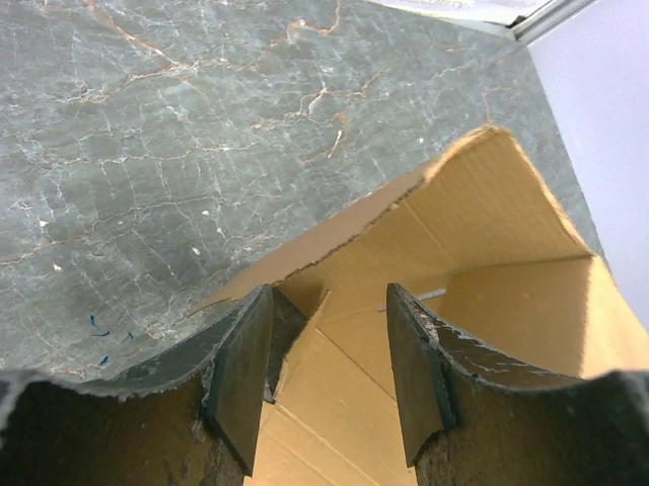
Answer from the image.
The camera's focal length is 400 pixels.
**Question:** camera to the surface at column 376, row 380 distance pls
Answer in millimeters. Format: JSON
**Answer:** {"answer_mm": 301}

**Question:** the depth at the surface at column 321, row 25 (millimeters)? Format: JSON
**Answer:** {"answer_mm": 365}

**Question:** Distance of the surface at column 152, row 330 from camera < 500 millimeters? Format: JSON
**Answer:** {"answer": true}

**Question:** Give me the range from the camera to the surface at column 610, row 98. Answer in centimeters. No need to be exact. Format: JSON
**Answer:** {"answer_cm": 62}

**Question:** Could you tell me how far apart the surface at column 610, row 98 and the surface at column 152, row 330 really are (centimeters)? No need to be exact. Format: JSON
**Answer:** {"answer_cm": 73}

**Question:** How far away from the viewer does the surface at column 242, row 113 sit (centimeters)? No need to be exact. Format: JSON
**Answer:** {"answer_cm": 29}

